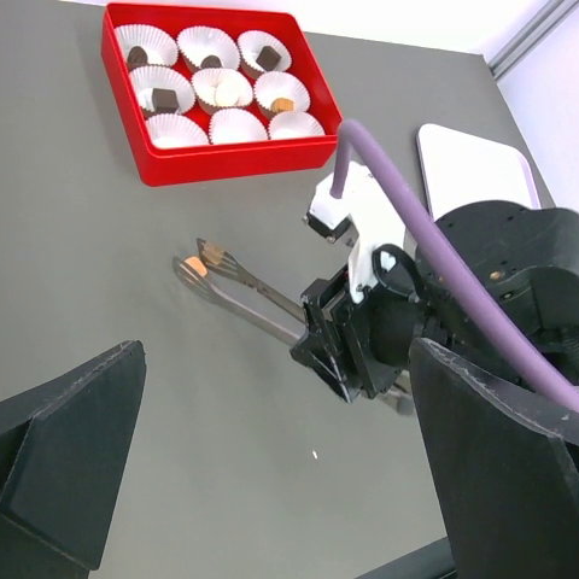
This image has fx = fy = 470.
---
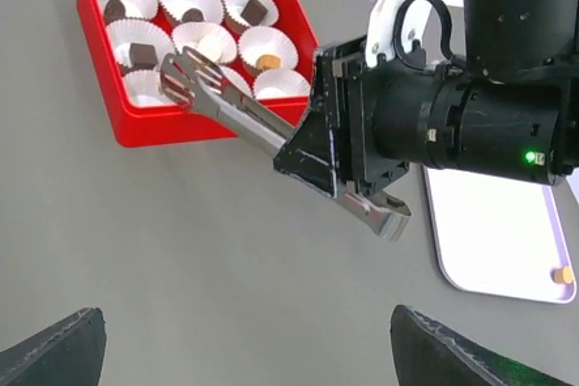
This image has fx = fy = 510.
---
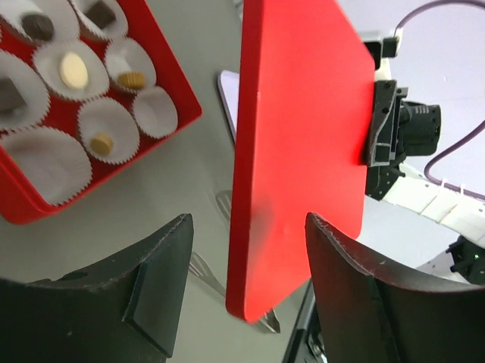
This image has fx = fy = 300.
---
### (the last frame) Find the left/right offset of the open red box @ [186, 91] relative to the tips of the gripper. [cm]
My estimate is 8.6 cm to the left.

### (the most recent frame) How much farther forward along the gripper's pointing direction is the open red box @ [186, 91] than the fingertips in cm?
27.2 cm along the approach axis.

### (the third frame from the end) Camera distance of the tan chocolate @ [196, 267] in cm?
Maybe 50.2 cm.

